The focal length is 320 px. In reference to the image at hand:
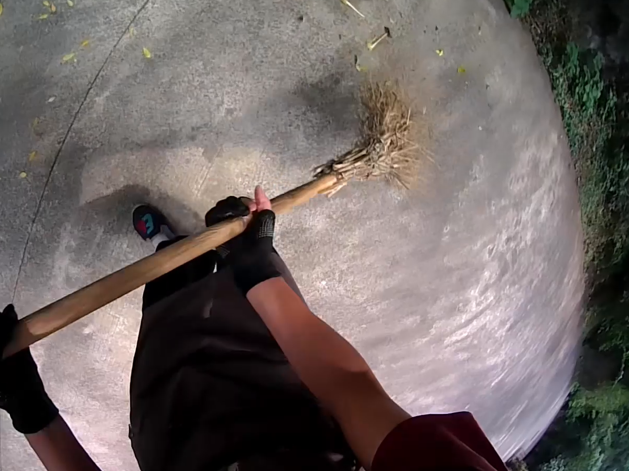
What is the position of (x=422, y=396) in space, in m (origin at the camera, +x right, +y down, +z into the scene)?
(0.964, 1.324, 2.382)

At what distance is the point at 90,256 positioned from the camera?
97.0cm

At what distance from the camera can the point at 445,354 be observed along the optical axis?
2221mm

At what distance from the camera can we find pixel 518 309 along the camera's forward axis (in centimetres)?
268.4

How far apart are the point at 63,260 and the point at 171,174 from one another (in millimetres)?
530

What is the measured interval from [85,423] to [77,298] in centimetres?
152.6

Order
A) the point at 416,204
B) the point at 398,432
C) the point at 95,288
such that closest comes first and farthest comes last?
the point at 398,432 → the point at 95,288 → the point at 416,204

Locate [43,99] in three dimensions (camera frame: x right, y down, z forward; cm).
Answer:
(-87.3, -47.3, 72.0)

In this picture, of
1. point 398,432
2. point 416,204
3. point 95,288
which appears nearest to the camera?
point 398,432

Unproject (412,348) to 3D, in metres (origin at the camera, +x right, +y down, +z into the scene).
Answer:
(0.678, 0.735, 1.993)

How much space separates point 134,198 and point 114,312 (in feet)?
1.57

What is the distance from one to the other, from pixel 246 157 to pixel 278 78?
0.32 metres

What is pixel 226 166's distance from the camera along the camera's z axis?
1.09 metres

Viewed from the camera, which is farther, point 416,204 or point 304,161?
point 416,204

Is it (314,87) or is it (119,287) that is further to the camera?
(314,87)

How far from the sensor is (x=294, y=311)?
0.42 m

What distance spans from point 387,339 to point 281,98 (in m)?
1.45

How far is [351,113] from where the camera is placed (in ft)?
4.06

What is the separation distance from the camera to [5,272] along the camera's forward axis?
803 mm

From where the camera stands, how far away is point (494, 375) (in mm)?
3030

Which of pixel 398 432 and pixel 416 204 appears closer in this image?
pixel 398 432

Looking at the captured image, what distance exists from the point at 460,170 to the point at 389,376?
1.42 metres

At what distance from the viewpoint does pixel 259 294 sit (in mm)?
431
